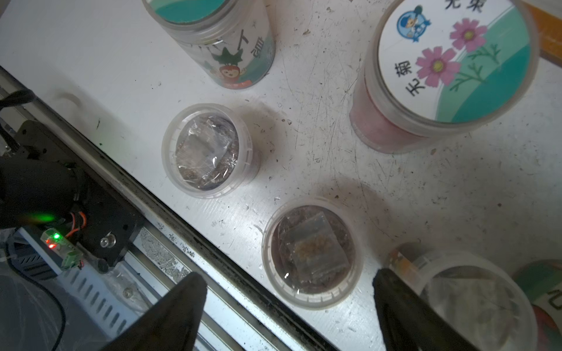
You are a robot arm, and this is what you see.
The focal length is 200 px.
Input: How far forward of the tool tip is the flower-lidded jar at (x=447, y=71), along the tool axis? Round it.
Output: Approx. 2 in.
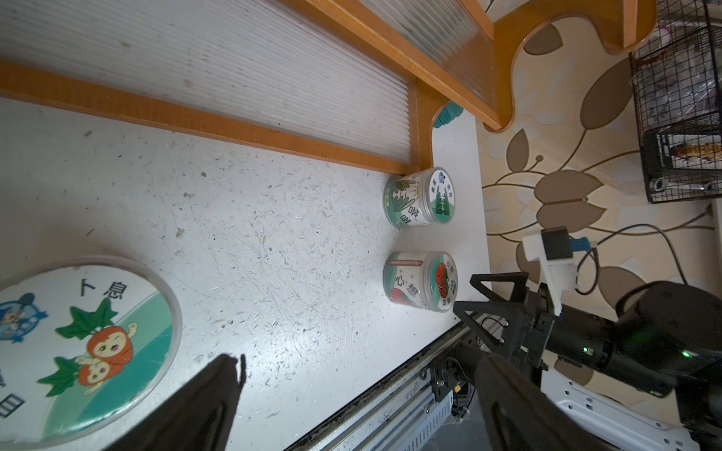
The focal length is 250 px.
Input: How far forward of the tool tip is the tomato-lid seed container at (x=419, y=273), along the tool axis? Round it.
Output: Approx. 9 in.
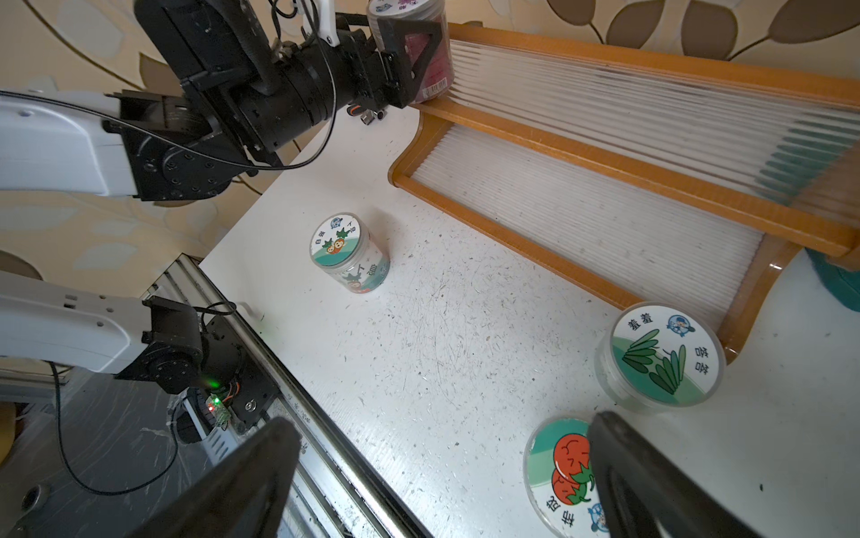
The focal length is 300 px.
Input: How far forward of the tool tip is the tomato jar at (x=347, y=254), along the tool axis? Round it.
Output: Approx. 12 in.
